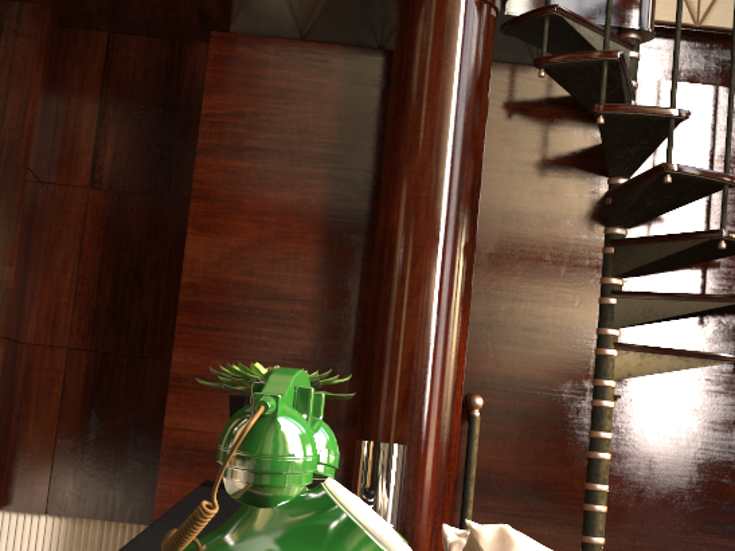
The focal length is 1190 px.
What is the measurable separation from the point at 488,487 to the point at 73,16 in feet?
7.45

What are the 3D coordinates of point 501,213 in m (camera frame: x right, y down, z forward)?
(0.44, -0.21, 3.97)

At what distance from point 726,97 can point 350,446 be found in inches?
67.7

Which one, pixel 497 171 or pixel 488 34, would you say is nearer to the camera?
pixel 488 34

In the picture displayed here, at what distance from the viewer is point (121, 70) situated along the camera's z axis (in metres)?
4.49

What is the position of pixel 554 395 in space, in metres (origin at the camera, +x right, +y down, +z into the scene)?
(0.60, 0.39, 3.91)

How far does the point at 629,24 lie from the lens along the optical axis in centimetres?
403

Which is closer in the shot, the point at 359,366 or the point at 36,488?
the point at 359,366

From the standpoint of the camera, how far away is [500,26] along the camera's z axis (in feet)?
13.1

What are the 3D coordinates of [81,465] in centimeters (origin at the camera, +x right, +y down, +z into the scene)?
(-105, 70, 429)

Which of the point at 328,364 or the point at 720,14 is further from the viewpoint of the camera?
the point at 720,14

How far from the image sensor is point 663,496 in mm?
3899

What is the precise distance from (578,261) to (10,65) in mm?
2116

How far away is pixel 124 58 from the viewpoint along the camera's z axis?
4.50 metres

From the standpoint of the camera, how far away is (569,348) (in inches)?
155

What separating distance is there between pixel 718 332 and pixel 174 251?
76.2 inches

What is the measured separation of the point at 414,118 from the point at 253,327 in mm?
853

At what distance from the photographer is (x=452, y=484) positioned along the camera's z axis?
354 centimetres

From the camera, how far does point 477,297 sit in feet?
12.9

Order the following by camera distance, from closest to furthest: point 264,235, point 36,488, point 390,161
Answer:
point 390,161 < point 264,235 < point 36,488

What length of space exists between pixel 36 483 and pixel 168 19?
1.76 m

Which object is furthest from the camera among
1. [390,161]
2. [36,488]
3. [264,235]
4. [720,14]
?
[720,14]

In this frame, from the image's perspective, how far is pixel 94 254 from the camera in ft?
14.4
